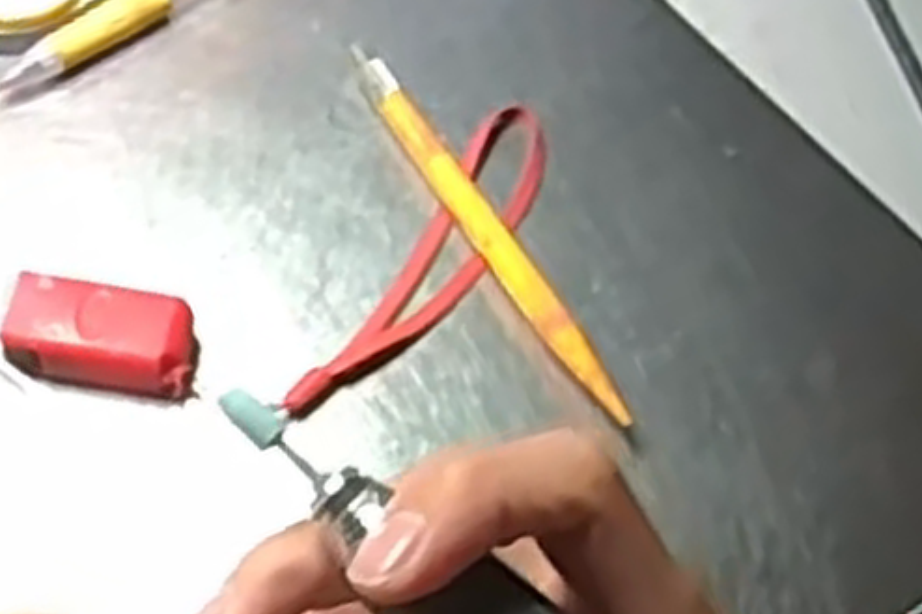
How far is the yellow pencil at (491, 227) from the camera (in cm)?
38.3
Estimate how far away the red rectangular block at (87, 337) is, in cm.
35.6
